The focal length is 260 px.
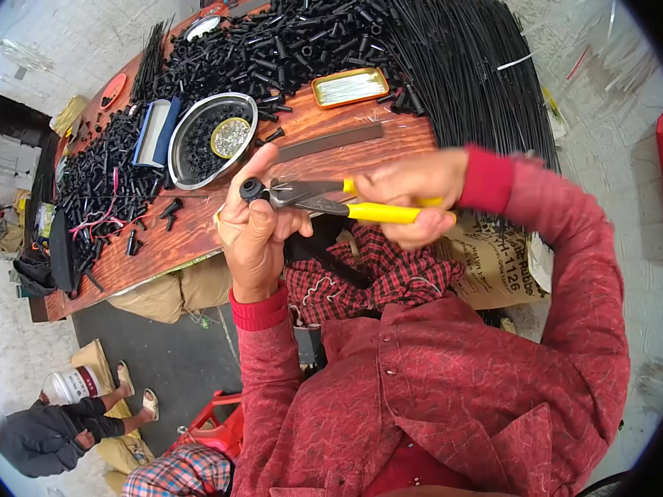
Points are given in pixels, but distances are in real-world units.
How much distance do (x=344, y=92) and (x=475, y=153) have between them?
32.9 cm

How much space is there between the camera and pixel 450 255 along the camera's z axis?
90.7cm

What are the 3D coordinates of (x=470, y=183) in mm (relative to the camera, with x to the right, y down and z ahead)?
(141, -64, 223)

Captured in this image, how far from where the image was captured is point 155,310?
885 mm

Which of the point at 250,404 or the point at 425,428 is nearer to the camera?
the point at 425,428

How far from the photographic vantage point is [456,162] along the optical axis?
0.217 meters

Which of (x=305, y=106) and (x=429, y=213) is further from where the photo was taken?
(x=305, y=106)

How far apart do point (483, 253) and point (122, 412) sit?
123.09 inches

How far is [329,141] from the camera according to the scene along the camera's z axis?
1.456ft

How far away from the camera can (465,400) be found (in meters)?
0.162

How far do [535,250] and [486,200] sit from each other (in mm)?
375

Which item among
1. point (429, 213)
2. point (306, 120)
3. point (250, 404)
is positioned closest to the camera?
point (429, 213)

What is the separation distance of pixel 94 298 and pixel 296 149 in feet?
2.622

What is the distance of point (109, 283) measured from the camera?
1.686ft

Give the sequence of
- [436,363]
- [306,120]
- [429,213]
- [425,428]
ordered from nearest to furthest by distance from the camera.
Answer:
[425,428] → [429,213] → [436,363] → [306,120]

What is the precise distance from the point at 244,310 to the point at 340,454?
0.606 ft

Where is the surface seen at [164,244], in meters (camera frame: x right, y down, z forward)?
(-0.376, -0.007, 0.485)

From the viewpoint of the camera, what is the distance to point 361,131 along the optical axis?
435mm

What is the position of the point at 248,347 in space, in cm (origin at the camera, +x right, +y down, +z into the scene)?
(-10.6, 13.1, 30.2)

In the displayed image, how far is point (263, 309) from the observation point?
0.918 ft

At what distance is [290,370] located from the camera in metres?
0.342

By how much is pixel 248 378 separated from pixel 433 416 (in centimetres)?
26.2
